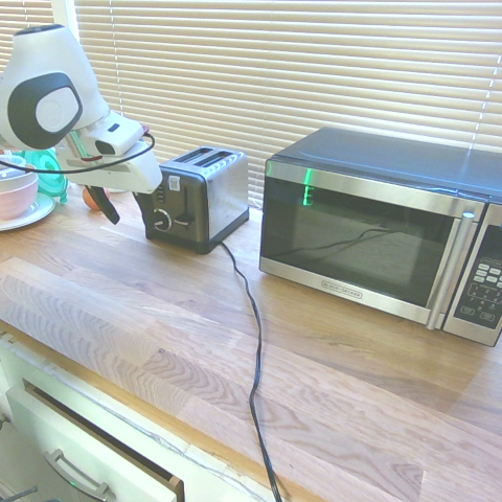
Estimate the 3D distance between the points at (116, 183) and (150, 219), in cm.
8.7
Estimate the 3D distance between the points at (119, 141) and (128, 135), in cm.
1.8
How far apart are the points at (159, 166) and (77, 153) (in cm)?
12.3
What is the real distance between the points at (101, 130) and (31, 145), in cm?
11.7
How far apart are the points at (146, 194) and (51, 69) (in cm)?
23.4
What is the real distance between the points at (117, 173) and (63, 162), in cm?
11.8
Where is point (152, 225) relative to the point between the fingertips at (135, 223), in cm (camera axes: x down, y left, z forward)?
0.6, -3.7, -3.2
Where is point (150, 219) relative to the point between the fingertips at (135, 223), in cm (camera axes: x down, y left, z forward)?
-0.4, -3.5, -4.5
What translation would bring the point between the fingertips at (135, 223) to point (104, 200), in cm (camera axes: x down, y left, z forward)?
-4.0, 5.2, -2.3
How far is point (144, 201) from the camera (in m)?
0.692
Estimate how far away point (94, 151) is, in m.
0.612
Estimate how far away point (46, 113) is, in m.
0.506
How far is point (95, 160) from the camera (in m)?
0.642
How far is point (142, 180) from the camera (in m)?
0.638
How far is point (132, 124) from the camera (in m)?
0.617
